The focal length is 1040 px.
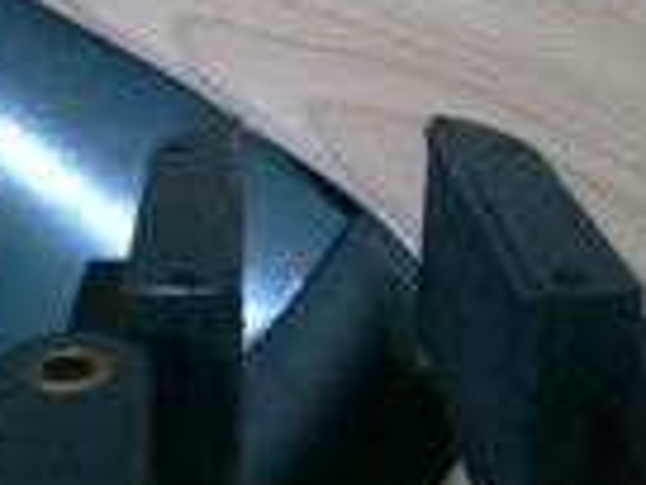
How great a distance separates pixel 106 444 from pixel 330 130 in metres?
0.10

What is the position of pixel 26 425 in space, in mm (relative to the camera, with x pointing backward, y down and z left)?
(-63, 11, 18)

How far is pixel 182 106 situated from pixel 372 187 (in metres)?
0.03

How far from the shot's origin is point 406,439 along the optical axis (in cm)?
12.4

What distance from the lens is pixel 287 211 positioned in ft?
0.43

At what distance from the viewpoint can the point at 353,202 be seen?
0.13 metres

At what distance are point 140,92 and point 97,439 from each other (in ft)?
0.29

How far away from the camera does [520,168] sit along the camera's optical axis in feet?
0.30

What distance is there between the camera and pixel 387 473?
0.12m

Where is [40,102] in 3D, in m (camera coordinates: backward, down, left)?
(-0.143, -0.020, 0.040)

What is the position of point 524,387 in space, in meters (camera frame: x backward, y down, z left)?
(-0.077, 0.010, -0.014)

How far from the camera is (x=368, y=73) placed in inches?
6.29

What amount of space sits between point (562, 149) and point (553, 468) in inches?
3.15

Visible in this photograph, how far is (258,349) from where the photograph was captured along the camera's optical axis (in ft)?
0.41

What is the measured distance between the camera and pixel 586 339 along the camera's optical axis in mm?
76

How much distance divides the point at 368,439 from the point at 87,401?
61mm

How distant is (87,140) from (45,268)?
0.064 ft

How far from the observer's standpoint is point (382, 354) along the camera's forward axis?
0.12m
